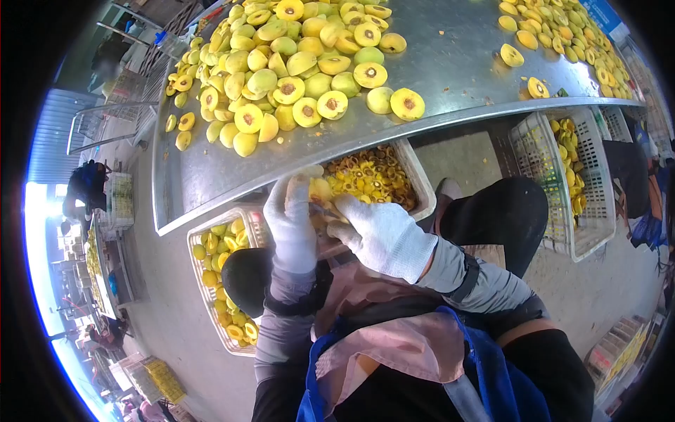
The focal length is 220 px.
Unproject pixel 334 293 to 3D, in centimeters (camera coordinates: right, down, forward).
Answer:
(-4.3, 17.2, 43.8)

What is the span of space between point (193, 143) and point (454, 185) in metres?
0.86

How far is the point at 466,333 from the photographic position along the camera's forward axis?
0.19 metres

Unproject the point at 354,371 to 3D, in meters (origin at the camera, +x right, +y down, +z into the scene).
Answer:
(0.000, 0.167, 0.183)

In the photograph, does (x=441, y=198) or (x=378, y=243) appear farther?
(x=441, y=198)

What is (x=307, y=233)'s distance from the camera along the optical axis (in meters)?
0.25

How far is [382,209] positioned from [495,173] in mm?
702

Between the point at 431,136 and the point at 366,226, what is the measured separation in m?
0.65

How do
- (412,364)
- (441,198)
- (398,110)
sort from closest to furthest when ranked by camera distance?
(412,364) < (398,110) < (441,198)

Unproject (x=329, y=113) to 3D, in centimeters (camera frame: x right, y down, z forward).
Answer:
(-4.7, -18.5, 37.4)

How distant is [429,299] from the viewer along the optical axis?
363 millimetres

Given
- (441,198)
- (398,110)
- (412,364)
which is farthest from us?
(441,198)

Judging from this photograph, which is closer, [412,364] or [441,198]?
[412,364]

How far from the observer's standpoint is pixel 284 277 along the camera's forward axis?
0.27 meters

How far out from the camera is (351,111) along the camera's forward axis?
1.331ft

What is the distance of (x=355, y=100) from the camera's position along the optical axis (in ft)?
1.33

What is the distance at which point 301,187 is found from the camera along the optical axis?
0.23m

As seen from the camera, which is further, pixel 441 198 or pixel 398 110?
pixel 441 198

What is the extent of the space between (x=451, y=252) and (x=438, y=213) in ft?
1.55

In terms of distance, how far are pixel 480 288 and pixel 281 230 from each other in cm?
26.2

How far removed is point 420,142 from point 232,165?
624 mm

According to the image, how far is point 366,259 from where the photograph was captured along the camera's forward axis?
24.1 centimetres

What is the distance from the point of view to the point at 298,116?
1.249ft
